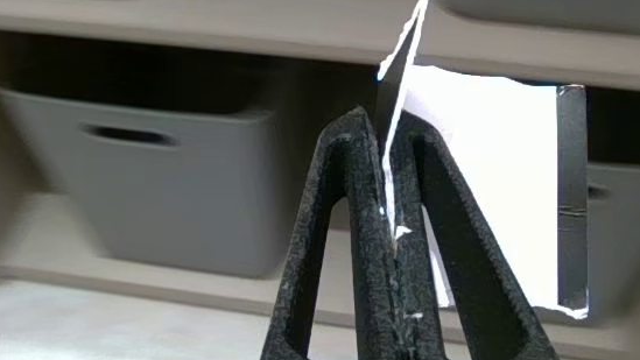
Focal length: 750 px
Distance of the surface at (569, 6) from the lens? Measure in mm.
515 millimeters.
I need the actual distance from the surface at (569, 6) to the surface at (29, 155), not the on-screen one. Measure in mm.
693 millimeters.
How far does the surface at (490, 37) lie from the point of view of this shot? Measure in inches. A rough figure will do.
21 inches.
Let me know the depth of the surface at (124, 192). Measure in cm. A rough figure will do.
78 centimeters.
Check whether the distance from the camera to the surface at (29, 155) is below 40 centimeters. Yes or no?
No.
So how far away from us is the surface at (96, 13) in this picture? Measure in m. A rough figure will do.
0.57 meters.
